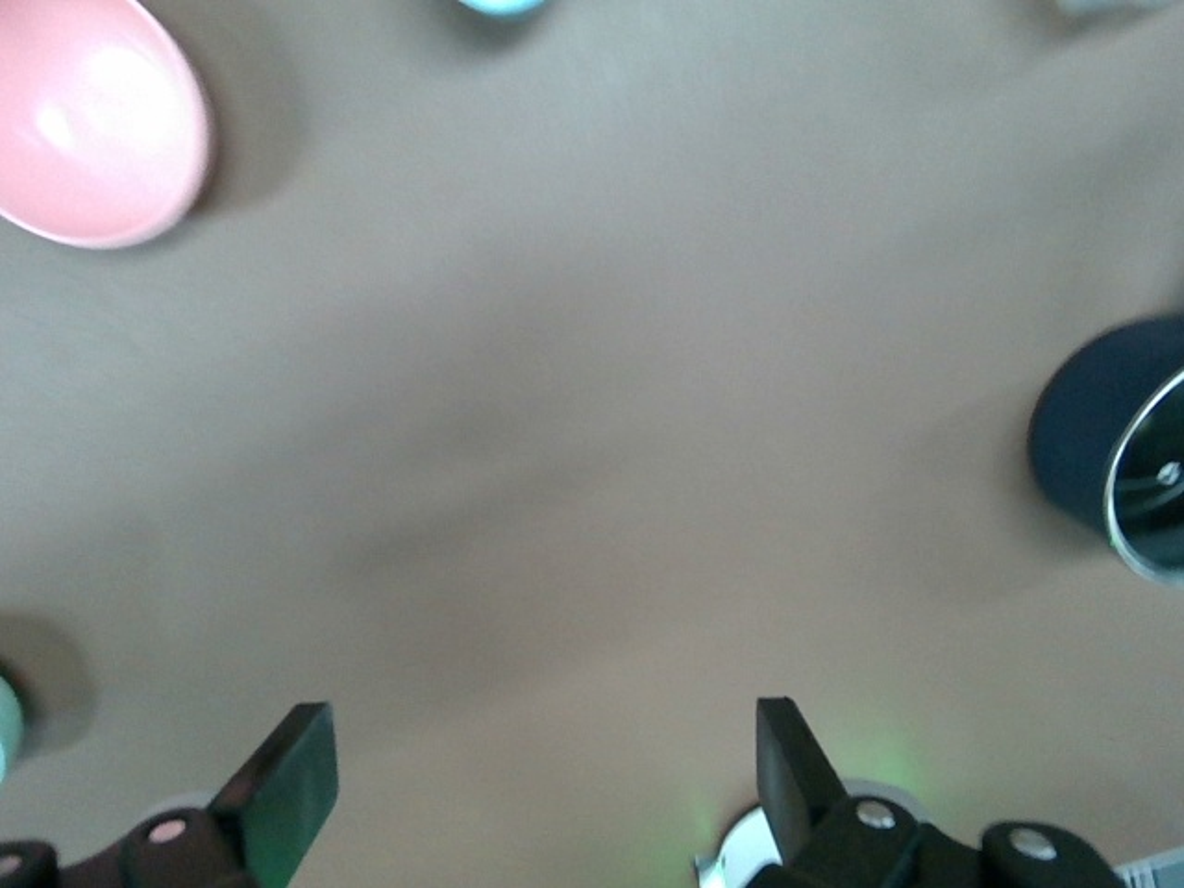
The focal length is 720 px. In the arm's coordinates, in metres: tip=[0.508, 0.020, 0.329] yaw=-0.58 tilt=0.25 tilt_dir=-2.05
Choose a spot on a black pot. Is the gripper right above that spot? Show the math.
Black pot: at (1107, 417)
Where the gripper would land: (561, 355)
Gap right in the picture ~ 0.345 m
Gap up in the picture ~ -0.034 m
Picture right, in the arm's axes = (cos(yaw), sin(yaw)) = (cos(-0.58), sin(-0.58)) = (0.836, -0.548)
Picture up, in the arm's axes = (-sin(yaw), cos(yaw)) = (0.548, 0.836)
Move = gap right * picture right + gap up * picture up = 0.345 * (0.836, -0.548) + (-0.034) * (0.548, 0.836) = (0.270, -0.217) m
New position = tip + move = (0.508, 0.020) + (0.270, -0.217) = (0.778, -0.197) m
Distance to move = sqrt(0.270**2 + (-0.217)**2) = 0.346 m
Lined up (within 0.02 m)? 0.346 >= 0.02, so no
